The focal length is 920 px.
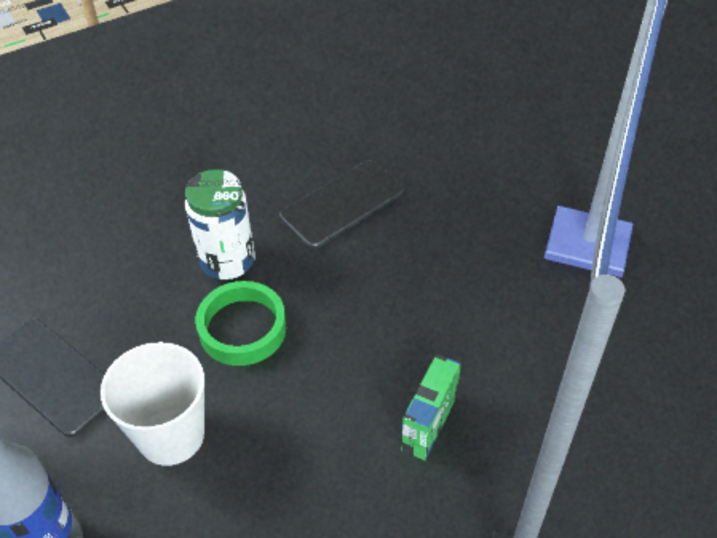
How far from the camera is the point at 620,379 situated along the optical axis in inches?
37.57

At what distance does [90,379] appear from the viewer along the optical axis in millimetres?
956

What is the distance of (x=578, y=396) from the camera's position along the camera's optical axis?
55.8 cm

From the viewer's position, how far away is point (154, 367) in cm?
89.4

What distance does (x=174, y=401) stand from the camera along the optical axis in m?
0.931

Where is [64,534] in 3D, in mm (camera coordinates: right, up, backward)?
(-253, -229, -813)

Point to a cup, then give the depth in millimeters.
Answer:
(155, 399), 924 millimeters

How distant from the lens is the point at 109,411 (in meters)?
0.832

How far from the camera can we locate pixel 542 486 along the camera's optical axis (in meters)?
0.660

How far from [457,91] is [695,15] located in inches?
15.82

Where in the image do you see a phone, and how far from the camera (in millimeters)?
(48, 375), 960 millimeters

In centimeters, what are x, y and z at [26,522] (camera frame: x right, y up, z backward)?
(-26.6, -20.4, -75.7)

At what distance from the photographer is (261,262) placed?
1.058m

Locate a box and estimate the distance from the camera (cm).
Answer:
(430, 406), 86.1 cm
